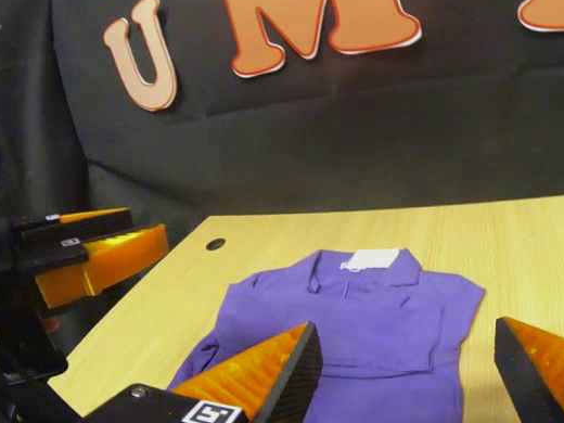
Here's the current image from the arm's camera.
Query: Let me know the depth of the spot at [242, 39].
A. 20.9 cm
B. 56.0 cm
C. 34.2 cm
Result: B. 56.0 cm
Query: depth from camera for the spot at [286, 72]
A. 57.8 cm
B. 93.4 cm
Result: A. 57.8 cm
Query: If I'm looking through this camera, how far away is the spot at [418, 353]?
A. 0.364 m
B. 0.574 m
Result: A. 0.364 m
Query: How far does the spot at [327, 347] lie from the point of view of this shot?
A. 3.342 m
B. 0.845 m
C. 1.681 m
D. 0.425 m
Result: D. 0.425 m
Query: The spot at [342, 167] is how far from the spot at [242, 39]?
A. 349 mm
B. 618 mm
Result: A. 349 mm
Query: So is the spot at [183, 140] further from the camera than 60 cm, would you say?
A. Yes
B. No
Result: A. Yes
